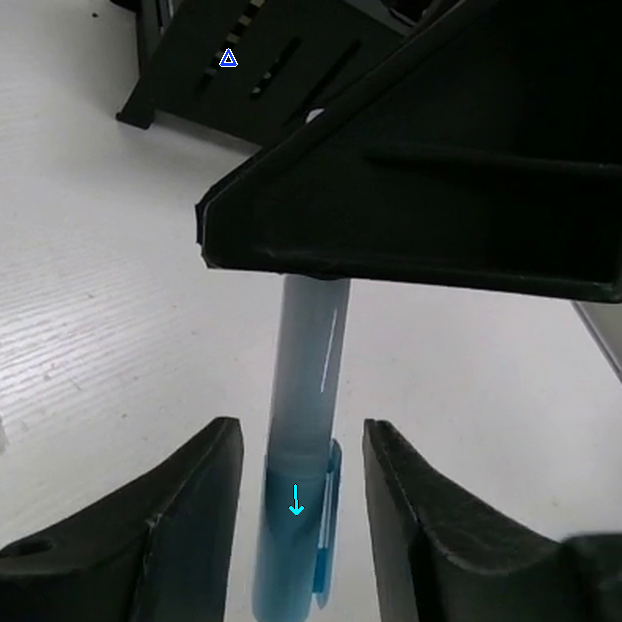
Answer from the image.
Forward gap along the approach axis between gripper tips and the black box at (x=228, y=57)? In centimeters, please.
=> 25.6 cm
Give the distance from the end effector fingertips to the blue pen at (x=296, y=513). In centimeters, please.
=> 2.0 cm
